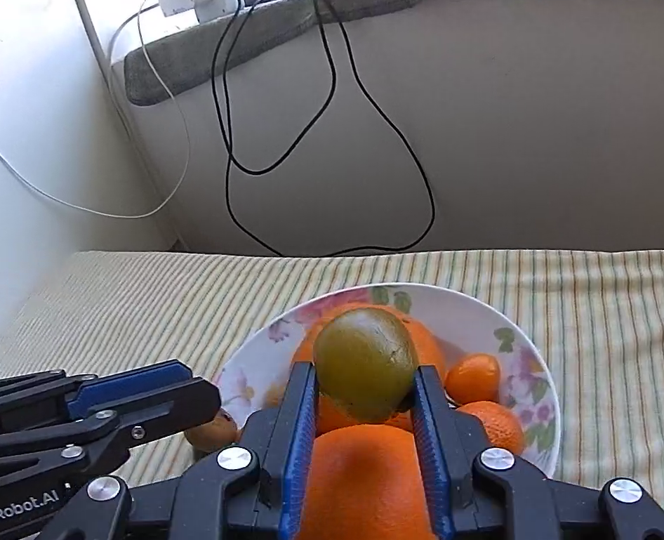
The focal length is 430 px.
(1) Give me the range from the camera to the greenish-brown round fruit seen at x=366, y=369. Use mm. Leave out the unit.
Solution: 110
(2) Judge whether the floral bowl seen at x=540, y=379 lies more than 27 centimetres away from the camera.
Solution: No
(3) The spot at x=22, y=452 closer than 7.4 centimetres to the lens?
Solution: No
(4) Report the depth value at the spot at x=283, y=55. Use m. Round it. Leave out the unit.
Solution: 0.43
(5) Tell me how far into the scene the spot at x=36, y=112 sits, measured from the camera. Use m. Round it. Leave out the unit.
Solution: 0.44
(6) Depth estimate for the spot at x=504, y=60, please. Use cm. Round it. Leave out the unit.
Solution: 36
